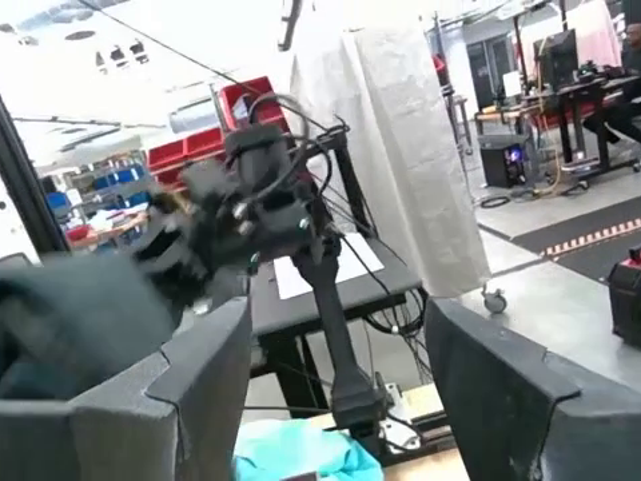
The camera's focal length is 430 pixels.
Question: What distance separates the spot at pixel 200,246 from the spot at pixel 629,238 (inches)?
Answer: Approximately 132.9 in

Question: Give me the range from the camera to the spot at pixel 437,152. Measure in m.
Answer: Approximately 2.327 m

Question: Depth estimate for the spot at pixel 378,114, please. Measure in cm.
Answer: Approximately 226.6 cm

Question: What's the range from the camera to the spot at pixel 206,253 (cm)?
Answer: Approximately 35.1 cm

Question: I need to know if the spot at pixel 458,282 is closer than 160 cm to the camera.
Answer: No

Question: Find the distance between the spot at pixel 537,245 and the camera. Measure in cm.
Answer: Approximately 323.6 cm

